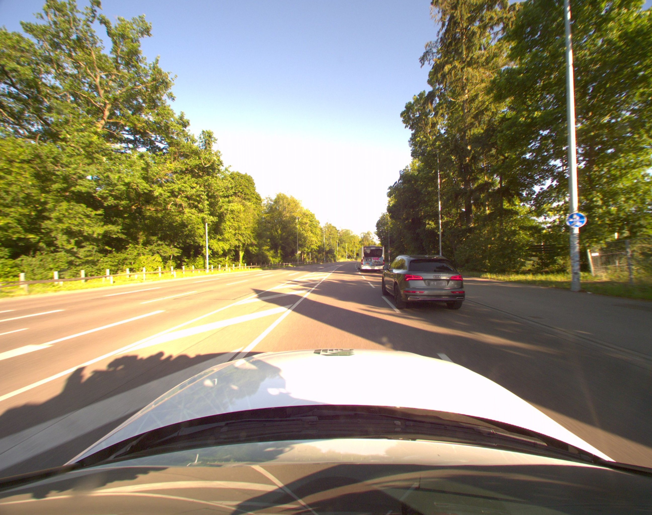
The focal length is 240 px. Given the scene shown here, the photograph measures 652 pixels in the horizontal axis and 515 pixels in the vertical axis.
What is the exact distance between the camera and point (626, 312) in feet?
21.1

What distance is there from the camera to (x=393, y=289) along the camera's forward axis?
322 inches

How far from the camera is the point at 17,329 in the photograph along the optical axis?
5531mm

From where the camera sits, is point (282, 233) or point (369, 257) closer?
point (369, 257)

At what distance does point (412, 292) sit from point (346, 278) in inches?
516

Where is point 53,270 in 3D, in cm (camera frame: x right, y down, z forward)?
(-2034, 108, 1793)

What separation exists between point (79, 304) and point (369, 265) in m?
21.8

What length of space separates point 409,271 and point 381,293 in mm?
4421

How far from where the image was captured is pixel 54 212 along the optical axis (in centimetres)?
1791

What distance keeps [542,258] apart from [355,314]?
18.3m

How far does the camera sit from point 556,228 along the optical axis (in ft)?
44.6

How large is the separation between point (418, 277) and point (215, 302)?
6.89m

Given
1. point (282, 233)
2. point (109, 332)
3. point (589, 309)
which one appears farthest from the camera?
point (282, 233)

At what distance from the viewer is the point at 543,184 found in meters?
15.5

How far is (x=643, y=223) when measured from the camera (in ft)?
39.1

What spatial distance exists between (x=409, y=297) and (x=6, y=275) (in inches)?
925

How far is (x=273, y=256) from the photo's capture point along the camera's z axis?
53.5 m

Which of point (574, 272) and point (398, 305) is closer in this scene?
point (398, 305)

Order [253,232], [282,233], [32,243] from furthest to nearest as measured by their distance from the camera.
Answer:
[282,233] → [253,232] → [32,243]

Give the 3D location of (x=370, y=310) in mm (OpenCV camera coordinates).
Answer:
(1177, 1592, 7205)

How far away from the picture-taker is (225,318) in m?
6.28

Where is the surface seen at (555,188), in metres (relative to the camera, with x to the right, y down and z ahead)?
(13.70, -4.03, 14.84)

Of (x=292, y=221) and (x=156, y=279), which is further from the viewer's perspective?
(x=292, y=221)
